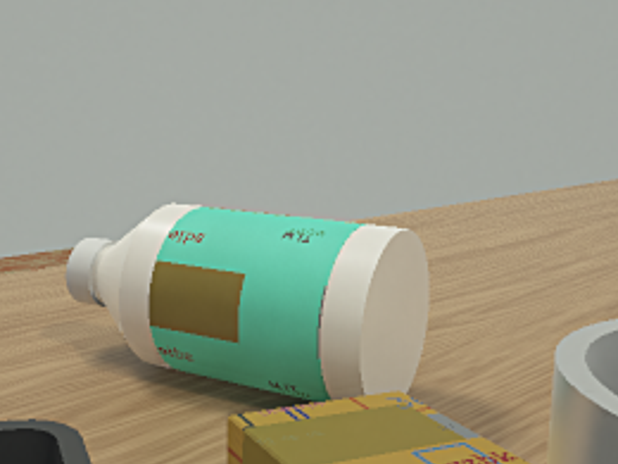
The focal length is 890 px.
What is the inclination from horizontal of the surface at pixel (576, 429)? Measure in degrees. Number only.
90
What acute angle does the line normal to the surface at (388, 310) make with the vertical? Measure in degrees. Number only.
90
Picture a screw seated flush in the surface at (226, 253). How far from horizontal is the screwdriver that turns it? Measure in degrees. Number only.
42
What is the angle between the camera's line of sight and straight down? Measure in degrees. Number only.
80
